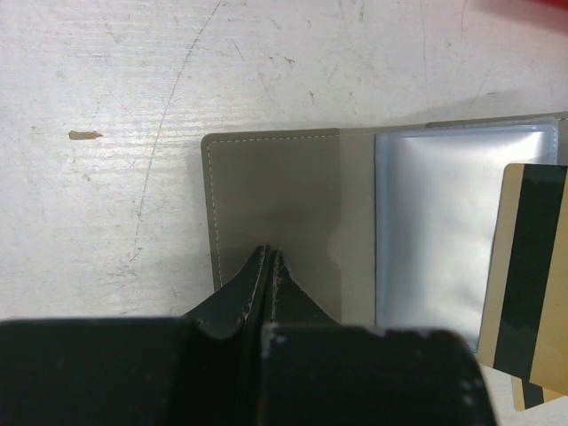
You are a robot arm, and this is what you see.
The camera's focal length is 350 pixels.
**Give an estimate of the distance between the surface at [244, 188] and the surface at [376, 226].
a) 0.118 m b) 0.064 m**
b)

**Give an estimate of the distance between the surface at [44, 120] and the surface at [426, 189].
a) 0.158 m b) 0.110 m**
a)

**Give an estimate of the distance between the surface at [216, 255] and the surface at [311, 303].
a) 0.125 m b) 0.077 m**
b)

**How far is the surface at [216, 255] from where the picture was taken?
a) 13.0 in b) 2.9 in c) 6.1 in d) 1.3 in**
c)

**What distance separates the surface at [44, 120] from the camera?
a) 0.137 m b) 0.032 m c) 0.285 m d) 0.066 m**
a)

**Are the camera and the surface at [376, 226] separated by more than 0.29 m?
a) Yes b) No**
b)

